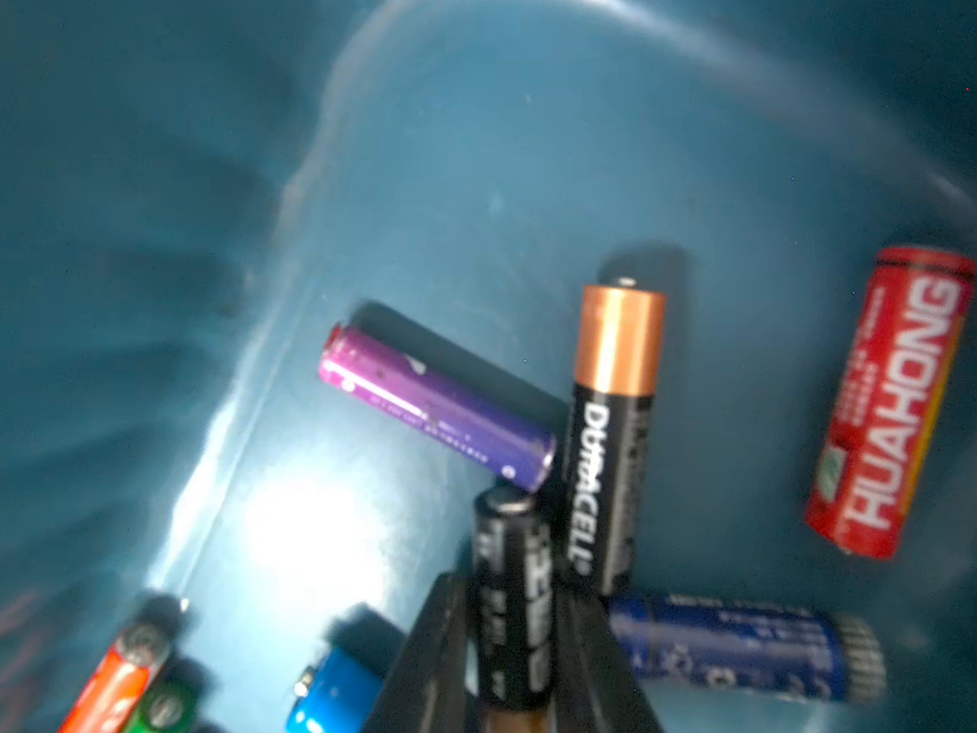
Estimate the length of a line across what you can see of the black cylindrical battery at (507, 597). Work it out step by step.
True size ≈ 1.3 cm
Edges: (476, 598), (552, 596)
Apparent size = √((552 - 476)² + (598 - 596)²) = 76 px
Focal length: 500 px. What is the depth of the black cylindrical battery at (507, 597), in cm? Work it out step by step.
Depth = focal length · true size / apparent size = 500 · 1.3 / 76 = 8.6 cm
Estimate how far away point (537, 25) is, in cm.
8.9
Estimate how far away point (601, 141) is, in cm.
9.1
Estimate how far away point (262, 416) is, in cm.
9.7
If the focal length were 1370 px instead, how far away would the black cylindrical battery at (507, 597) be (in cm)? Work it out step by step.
Depth = focal length · true size / apparent size = 1370 · 1.3 / 76 = 23.4 cm
